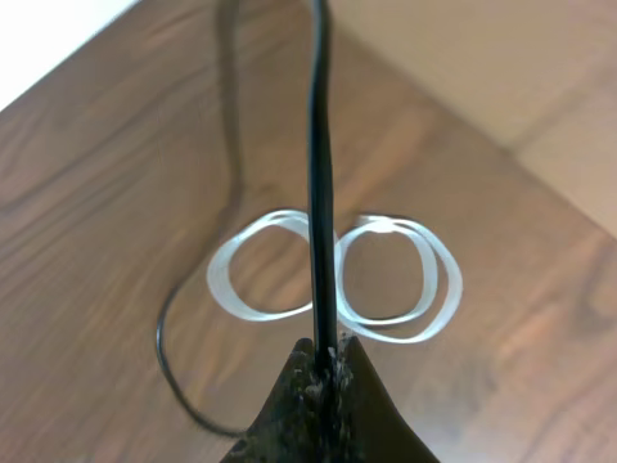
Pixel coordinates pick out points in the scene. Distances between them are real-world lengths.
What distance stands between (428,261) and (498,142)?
144 millimetres

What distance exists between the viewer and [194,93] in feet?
1.427

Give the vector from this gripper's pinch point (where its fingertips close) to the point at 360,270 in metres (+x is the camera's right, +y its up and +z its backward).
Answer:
(0.047, -0.002, -0.293)

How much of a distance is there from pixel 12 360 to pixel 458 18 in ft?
1.574

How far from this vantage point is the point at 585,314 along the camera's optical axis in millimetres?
377

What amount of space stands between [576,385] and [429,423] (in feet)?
0.448

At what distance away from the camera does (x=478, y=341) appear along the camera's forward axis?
0.371 metres

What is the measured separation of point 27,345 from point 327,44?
0.413 m

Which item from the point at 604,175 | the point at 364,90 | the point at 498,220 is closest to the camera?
the point at 604,175

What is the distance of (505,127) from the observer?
393mm

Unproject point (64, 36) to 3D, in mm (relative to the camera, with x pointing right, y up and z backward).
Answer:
(-245, 197, -422)

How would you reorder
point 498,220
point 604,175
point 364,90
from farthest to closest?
point 364,90 > point 498,220 > point 604,175

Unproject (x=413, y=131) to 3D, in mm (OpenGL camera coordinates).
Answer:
(108, 102, -424)

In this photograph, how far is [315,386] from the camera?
0.234 feet

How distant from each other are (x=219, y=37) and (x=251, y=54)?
41mm

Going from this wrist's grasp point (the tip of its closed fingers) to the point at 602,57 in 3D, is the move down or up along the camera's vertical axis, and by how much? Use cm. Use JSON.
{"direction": "up", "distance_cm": 15.4}

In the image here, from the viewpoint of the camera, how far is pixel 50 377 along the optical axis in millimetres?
364

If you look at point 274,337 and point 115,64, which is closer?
point 274,337

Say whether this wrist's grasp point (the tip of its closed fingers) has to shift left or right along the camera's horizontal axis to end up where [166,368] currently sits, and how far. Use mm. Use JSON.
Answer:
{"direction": "left", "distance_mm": 125}

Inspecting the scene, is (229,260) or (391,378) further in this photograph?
(229,260)

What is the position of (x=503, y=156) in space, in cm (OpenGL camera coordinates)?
(19.8, 7.6, -41.7)

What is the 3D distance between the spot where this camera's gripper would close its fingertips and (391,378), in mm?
294

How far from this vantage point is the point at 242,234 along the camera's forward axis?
0.396m

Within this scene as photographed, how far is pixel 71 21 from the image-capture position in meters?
0.415

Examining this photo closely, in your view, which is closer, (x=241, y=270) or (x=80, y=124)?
(x=241, y=270)

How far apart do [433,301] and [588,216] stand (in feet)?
0.588

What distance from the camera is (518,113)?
1.210ft
